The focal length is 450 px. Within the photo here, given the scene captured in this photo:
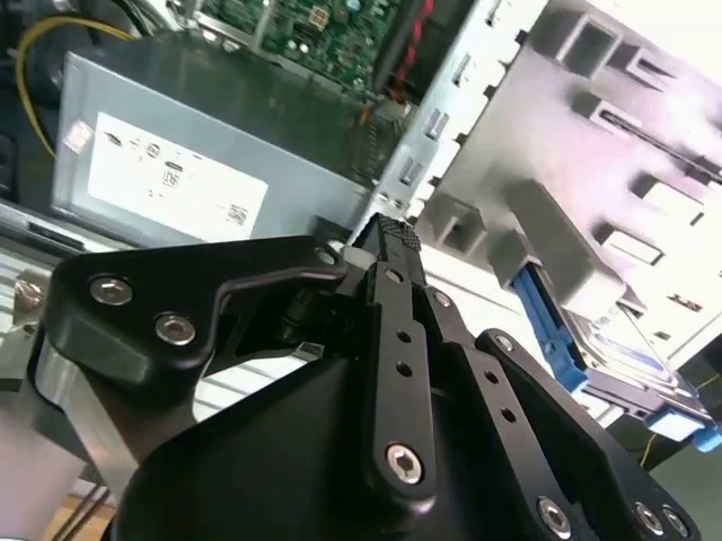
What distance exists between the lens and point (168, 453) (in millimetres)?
60

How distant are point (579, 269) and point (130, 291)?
23.7cm

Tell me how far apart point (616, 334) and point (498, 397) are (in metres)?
0.27

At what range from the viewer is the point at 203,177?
207 millimetres

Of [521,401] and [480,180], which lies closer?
[521,401]

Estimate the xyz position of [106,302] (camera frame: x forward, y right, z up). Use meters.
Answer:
(0.072, -0.041, -0.006)

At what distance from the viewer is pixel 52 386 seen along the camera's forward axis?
0.07 m

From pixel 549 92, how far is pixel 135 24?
11.44 inches

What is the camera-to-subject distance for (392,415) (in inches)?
2.87

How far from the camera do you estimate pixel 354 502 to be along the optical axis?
2.51 inches

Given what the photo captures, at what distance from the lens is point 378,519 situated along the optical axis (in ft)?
0.20

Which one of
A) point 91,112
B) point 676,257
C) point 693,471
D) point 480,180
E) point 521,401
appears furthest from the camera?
point 693,471

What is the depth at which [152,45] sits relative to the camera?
0.23m

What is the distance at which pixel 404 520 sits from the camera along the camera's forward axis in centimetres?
6.1

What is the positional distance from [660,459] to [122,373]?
7.352 ft

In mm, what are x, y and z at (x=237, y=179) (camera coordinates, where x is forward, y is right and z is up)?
(207, -57, 41)

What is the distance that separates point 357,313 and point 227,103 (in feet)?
0.49

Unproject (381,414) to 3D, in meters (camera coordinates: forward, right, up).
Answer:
(0.072, 0.004, -0.024)

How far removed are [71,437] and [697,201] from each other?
0.43 metres

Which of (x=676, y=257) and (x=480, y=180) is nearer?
(x=480, y=180)

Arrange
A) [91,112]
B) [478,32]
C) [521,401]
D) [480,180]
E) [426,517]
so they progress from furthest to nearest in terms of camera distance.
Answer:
[480,180] > [91,112] > [478,32] > [521,401] > [426,517]

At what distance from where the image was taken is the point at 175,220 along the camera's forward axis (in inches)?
8.63

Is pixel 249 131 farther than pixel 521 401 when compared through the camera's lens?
Yes
